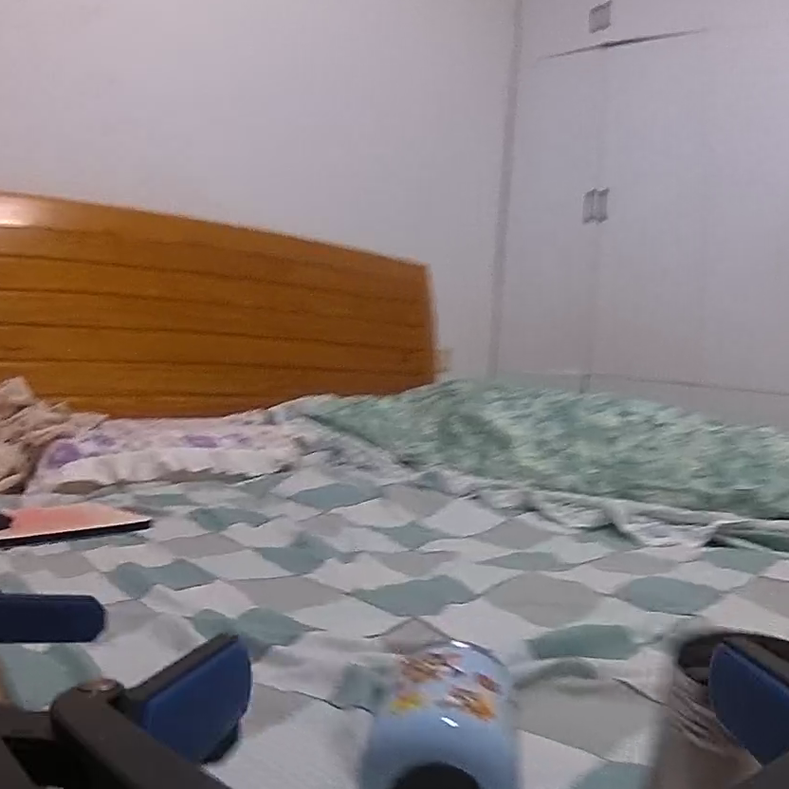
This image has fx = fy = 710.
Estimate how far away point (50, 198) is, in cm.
131.5
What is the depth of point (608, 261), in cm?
245.6
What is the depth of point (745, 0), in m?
2.00
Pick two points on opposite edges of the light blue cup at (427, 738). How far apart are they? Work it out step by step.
True span ≈ 7.0 cm
Edge pixels: (369, 738), (515, 738)
Apparent span = 515 − 369 = 146 px
